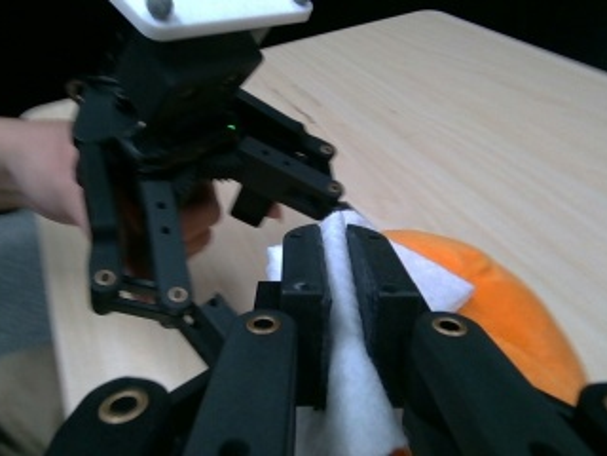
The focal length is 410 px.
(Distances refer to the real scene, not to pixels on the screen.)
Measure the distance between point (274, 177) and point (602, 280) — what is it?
0.234m

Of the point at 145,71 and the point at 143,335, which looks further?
the point at 143,335

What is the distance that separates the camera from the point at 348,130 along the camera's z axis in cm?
40.5

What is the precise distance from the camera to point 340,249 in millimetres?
114

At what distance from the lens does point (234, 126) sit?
0.171 metres

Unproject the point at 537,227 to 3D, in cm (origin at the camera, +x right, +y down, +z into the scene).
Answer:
(17.1, -0.1, 30.6)

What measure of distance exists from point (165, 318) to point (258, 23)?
0.102 m

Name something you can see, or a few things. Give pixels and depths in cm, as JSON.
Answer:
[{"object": "white wipe", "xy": [353, 314], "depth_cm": 8.8}]

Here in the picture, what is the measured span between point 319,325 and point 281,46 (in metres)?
0.551

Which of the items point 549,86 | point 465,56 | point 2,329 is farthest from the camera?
point 2,329

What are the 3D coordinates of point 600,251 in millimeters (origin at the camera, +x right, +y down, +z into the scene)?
(204, 16, 288)

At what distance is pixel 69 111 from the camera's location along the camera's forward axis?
0.447 m

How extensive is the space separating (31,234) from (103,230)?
136.7cm

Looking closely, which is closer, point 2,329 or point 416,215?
point 416,215

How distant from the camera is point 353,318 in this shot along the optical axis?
0.087 m

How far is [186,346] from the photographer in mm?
239

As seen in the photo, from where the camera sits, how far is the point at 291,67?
0.512 meters

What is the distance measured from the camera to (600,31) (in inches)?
53.17
